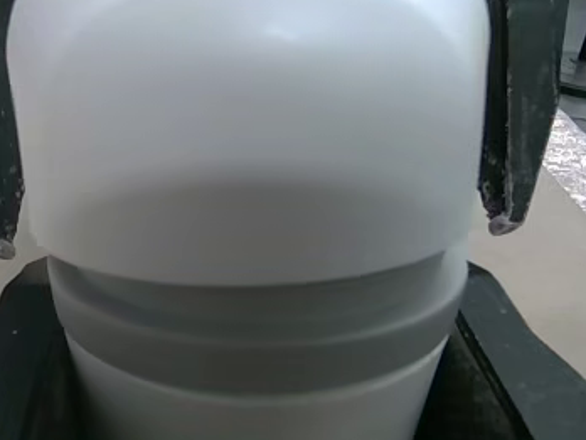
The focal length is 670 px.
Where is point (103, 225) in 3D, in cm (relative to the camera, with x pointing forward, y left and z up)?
(5.5, 1.6, 0.0)

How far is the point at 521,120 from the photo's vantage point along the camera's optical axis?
84 mm

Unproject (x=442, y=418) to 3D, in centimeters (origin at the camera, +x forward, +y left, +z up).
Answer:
(7.4, -1.6, -2.1)

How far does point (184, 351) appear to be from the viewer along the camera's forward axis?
2.27 inches

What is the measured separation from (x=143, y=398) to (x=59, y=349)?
11 millimetres

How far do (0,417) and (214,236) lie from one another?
0.026 m

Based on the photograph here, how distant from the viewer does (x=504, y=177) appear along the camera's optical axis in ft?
0.270

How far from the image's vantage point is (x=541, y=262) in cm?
21.5

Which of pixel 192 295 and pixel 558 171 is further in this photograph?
pixel 558 171

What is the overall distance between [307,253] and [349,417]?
1.9 cm

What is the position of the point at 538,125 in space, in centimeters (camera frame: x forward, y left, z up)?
(8.4, -2.9, 1.1)

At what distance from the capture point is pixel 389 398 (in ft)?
0.215

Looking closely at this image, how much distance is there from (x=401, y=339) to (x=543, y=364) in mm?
16

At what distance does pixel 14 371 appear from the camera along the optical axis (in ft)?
0.202

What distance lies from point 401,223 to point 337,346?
0.040ft

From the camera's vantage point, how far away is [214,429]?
0.201 ft

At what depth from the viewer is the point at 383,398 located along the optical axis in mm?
65

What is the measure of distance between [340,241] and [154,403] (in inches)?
0.93

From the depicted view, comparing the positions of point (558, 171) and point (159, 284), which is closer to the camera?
point (159, 284)

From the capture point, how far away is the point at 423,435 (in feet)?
0.257
